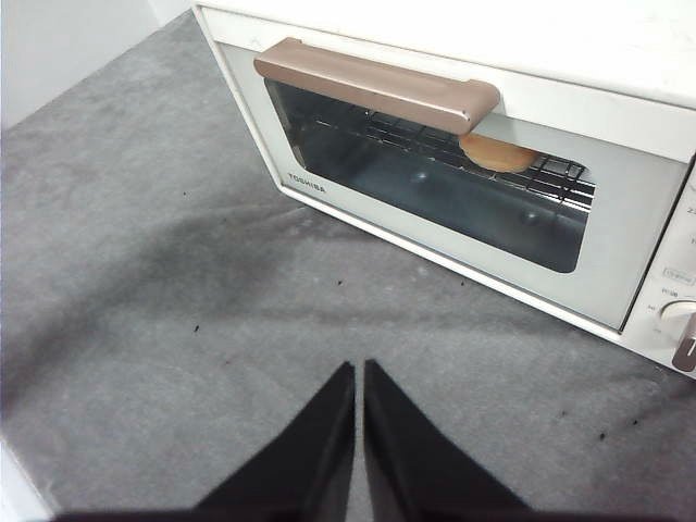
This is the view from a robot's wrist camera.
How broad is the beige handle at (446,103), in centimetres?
2.4 cm
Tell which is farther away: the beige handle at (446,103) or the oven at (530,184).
the oven
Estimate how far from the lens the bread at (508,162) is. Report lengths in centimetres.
30.3 cm
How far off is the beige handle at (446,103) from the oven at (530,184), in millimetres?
177 mm
